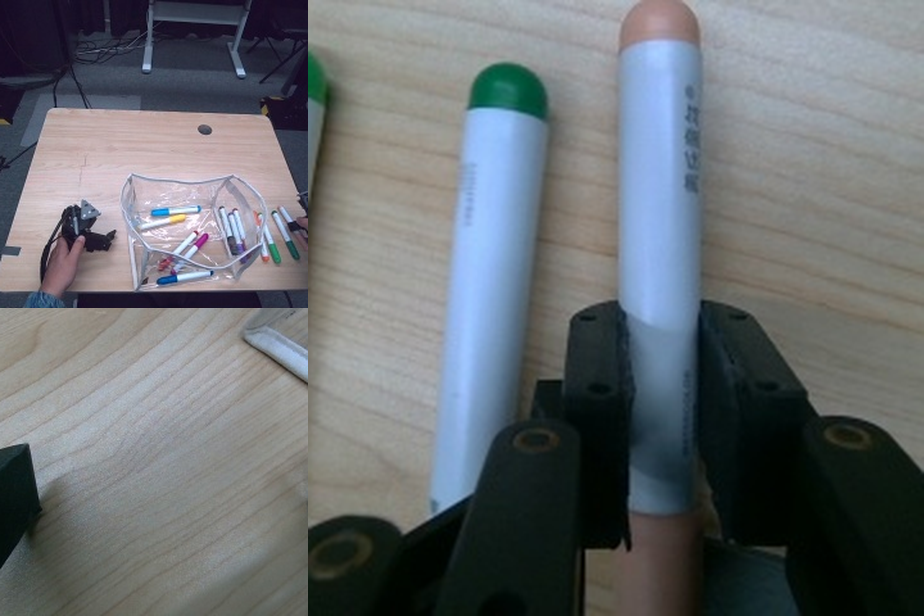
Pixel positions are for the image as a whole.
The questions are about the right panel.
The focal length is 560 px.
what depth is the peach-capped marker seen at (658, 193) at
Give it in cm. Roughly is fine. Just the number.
8
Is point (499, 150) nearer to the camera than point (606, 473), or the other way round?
point (606, 473)
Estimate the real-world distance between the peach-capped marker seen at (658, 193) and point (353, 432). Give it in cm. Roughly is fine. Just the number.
8
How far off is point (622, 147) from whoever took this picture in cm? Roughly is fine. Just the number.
10
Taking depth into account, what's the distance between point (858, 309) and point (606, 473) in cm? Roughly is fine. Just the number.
7
